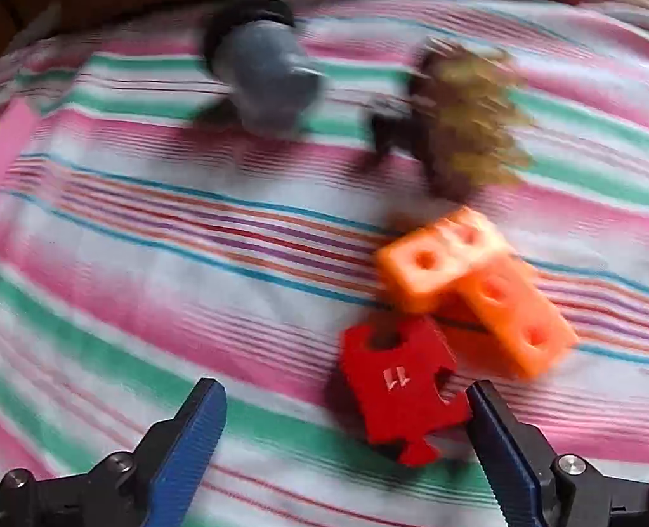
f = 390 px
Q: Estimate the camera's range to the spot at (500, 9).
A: Around 7.8 inches
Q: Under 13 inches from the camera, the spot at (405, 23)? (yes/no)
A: Yes
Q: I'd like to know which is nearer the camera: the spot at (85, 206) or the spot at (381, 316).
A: The spot at (381, 316)
